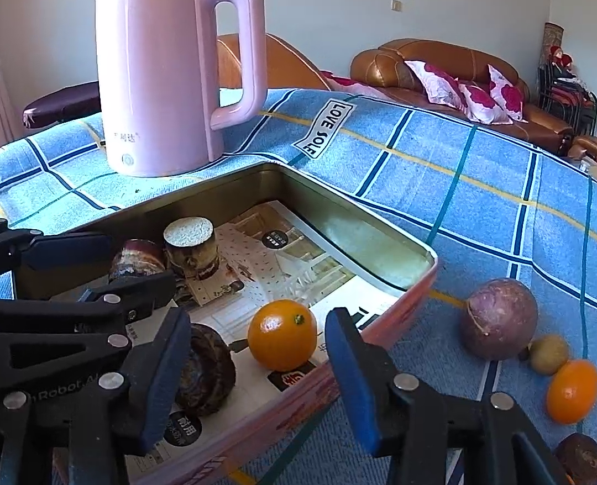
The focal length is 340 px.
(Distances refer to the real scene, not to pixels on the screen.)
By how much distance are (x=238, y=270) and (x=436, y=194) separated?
201 mm

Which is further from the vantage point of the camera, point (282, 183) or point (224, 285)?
point (282, 183)

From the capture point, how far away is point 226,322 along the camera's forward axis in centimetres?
18.5

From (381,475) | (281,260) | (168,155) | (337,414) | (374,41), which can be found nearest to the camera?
(381,475)

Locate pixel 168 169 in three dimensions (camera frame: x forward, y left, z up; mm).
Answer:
(322, 132, 74)

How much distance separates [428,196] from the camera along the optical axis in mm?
303

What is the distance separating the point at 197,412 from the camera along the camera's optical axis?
0.130 m

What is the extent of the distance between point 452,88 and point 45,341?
2368mm

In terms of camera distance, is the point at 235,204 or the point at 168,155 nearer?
the point at 235,204

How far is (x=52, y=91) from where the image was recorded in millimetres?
1577

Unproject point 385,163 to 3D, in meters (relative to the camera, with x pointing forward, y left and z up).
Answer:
(0.332, -0.089, 0.079)

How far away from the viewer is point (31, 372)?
66mm

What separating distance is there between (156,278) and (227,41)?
1238mm

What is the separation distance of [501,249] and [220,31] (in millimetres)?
2168

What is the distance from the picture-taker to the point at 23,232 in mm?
134

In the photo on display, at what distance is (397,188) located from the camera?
315 mm

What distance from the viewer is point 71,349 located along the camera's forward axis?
83 millimetres

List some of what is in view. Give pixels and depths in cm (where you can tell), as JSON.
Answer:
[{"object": "paper liner", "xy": [307, 267], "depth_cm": 22.5}, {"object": "tin tray", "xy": [412, 289], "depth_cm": 15.1}, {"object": "small brownish fruit", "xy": [549, 353]}, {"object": "blue checked cloth", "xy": [528, 201], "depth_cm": 27.8}, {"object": "dark round fruit", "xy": [205, 369], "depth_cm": 13.1}]
